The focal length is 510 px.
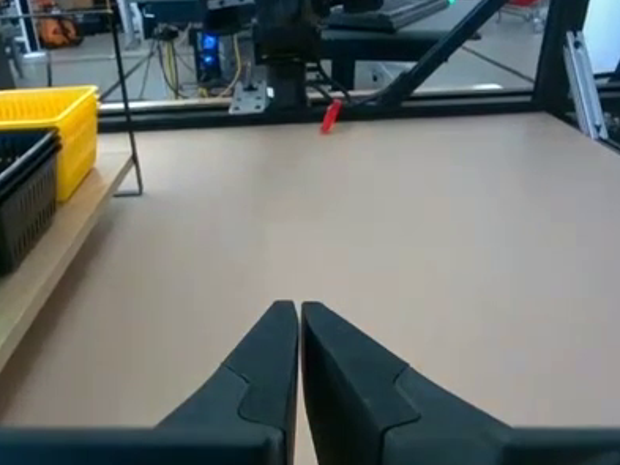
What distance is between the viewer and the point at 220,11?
0.52m

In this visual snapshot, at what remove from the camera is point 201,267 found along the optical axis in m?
0.39

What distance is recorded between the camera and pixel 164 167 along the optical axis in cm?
55.9

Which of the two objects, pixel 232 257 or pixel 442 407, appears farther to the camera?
pixel 232 257

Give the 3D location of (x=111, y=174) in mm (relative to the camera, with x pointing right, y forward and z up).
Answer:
(-187, 461, 55)

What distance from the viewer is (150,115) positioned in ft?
2.22

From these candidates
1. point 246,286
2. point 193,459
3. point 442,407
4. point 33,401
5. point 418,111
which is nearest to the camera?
point 193,459

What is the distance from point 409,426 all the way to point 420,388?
0.01 m

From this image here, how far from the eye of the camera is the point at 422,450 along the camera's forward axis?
4.9cm

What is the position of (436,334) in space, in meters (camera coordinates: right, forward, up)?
(0.076, 0.323, -0.063)

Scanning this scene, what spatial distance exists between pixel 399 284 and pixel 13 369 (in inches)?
10.17

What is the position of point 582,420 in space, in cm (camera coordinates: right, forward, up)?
(13.5, 27.0, -9.4)

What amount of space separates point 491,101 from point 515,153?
0.517ft

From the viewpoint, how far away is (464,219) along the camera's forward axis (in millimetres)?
458

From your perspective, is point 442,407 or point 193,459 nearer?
point 193,459

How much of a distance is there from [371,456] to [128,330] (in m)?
0.28

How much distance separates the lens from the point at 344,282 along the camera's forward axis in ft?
1.22

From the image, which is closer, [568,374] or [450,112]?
[568,374]

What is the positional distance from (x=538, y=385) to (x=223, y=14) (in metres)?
0.44

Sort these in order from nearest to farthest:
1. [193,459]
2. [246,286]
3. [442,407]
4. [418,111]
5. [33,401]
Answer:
1. [193,459]
2. [442,407]
3. [33,401]
4. [246,286]
5. [418,111]

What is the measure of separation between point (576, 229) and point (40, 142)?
0.43 m

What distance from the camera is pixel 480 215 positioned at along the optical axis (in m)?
0.47

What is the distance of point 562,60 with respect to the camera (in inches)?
28.29
